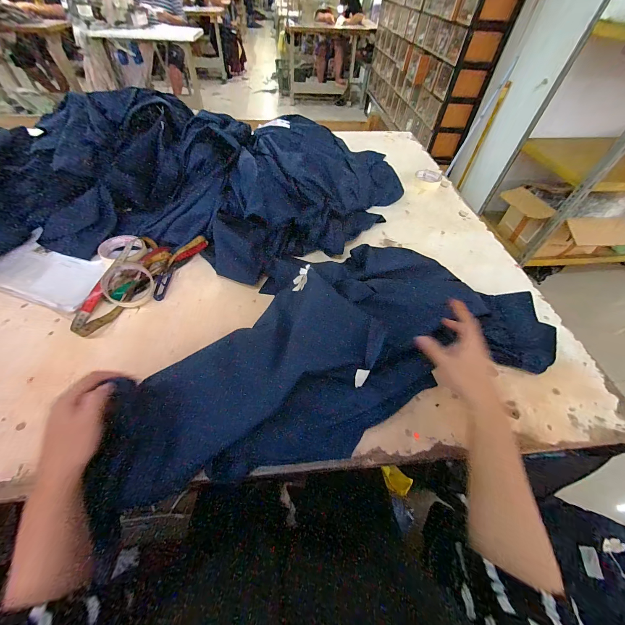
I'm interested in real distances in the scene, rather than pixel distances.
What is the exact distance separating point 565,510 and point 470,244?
2.026 feet

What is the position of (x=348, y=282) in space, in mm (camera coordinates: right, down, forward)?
(66, -54, 498)

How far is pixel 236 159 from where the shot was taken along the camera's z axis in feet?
2.07

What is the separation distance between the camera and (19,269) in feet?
1.85

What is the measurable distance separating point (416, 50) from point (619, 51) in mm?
1427

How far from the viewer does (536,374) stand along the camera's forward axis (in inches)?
18.35

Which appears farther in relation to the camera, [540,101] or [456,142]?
[456,142]

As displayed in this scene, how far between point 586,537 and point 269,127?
120.3 cm

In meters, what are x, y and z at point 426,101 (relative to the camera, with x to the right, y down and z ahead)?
(0.835, -1.547, 2.018)

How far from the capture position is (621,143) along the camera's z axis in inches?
41.13

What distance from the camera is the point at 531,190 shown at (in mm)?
1457

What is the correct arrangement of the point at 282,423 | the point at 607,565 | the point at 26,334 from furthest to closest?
the point at 607,565
the point at 26,334
the point at 282,423

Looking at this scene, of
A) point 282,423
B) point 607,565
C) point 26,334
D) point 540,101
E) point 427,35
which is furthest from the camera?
point 427,35

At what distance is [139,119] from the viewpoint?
0.67m

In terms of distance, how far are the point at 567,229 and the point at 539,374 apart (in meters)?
1.39

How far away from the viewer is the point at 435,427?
41.3 cm

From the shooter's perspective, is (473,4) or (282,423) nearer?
(282,423)

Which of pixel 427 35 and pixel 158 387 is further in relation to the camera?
pixel 427 35

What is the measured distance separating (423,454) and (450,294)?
0.28 metres

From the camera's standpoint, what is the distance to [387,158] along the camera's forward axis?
0.97 metres

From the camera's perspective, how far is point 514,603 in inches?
10.22

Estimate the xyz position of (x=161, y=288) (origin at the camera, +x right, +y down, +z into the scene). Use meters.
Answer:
(-0.303, -0.048, 0.552)

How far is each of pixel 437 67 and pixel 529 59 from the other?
612 mm
